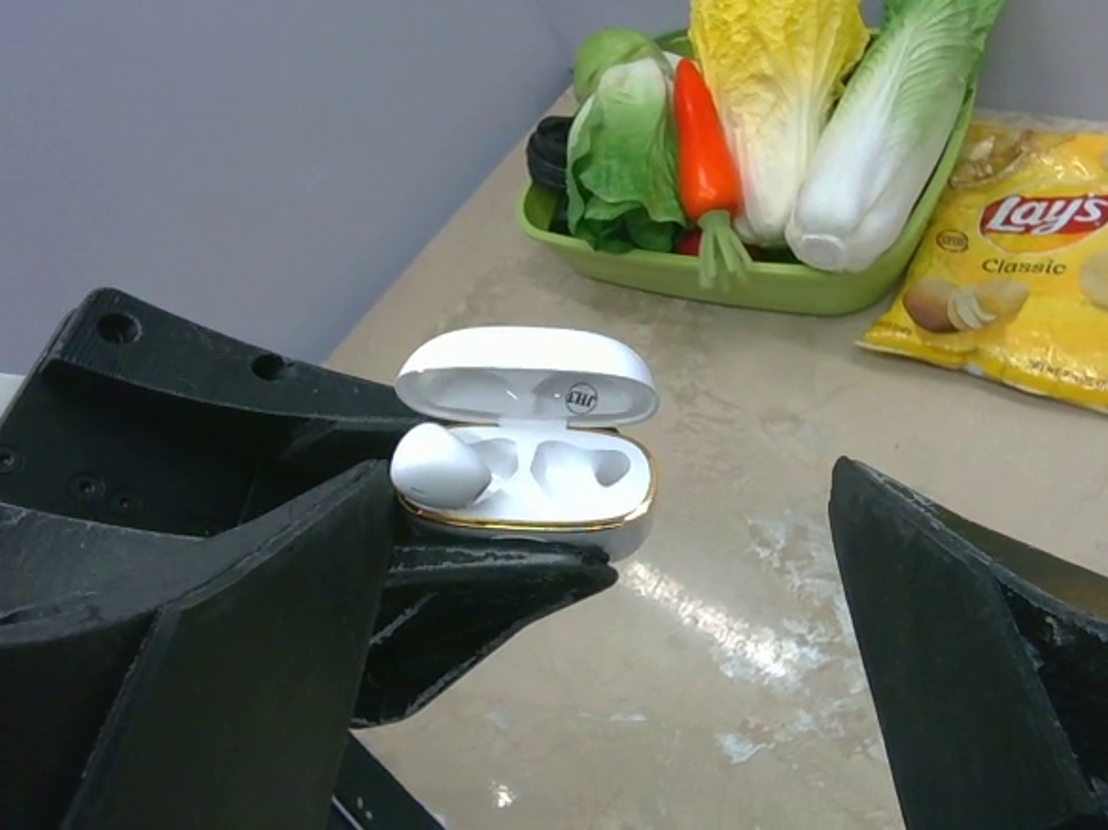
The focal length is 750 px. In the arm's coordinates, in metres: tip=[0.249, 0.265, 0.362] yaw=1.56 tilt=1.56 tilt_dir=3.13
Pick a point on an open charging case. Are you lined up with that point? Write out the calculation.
Open charging case: pixel (530, 377)
Going straight down, the gripper lands at: (612, 477)
Error right in the picture: about -0.010 m
Error up in the picture: about 0.013 m
Picture right, in the arm's axes = (cos(yaw), sin(yaw)) = (cos(1.56), sin(1.56)) = (0.011, 1.000)
Picture up, in the arm's axes = (-sin(yaw), cos(yaw)) = (-1.000, 0.011)
Move = error right * picture right + error up * picture up = -0.010 * (0.011, 1.000) + 0.013 * (-1.000, 0.011) = (-0.013, -0.010) m
Target = tip + move = (0.249, 0.265) + (-0.013, -0.010) = (0.236, 0.255) m
Distance to move = sqrt((-0.013)^2 + (-0.010)^2) = 0.016 m
Lined up (within 0.02 m)? 0.016 < 0.02, so yes
